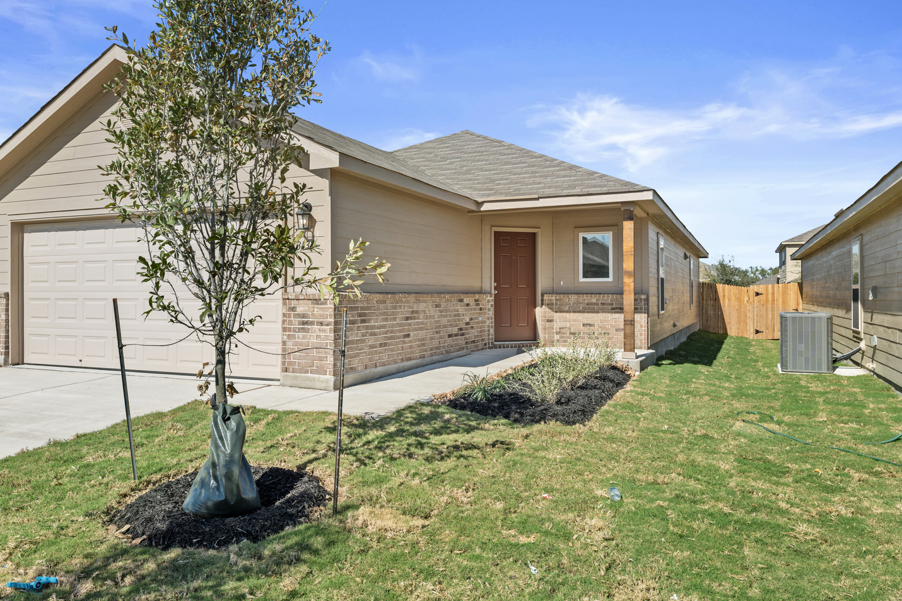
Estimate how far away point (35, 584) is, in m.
2.84
